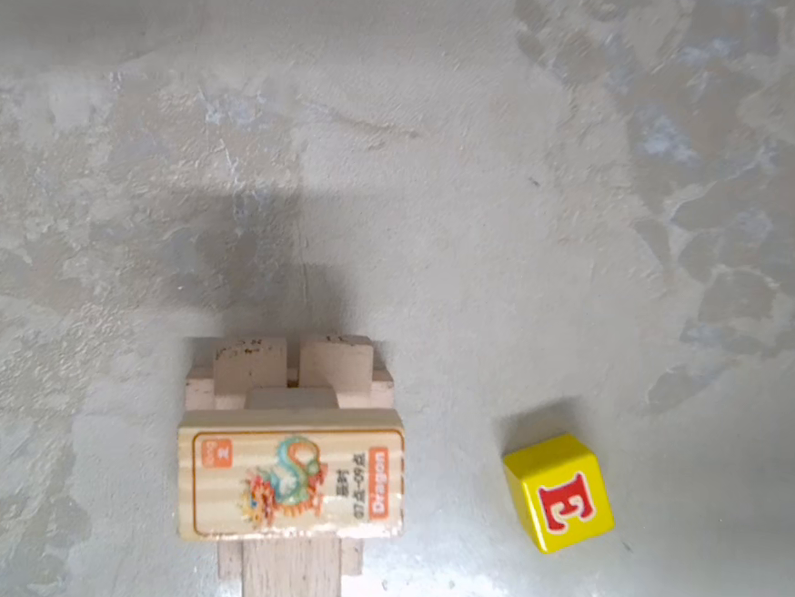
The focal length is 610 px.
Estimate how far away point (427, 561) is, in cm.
24.0
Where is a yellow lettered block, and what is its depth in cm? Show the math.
Location: (552, 471)
Edges: (517, 507), (601, 478)
Size in the image = sqrt((601 - 517)^2 + (507 - 478)^2) = 89 px
Physical size ≈ 3.2 cm
Depth = focal length * physical size / size in the image = 610 * 3.2 / 89 = 21.9 cm
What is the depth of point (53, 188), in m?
0.23
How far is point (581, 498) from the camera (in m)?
0.22
